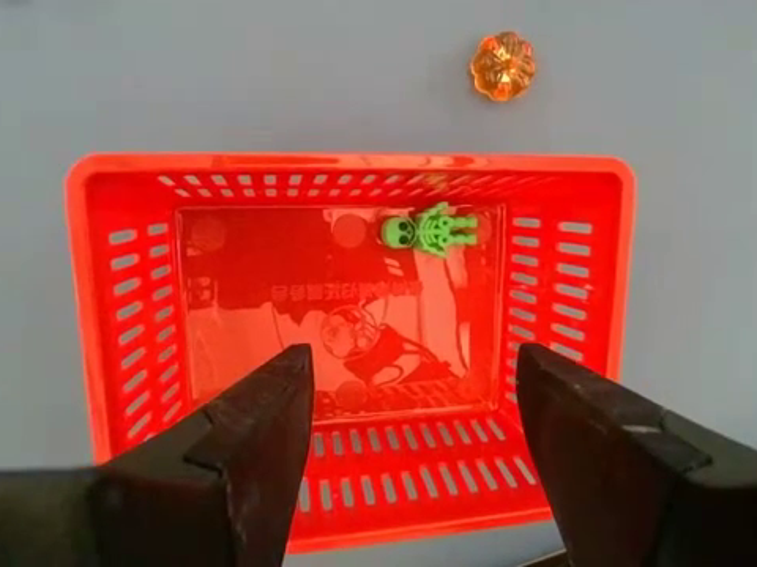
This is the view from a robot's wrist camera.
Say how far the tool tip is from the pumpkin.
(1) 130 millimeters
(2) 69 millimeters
1
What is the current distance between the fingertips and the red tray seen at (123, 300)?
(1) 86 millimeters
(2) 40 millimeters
1
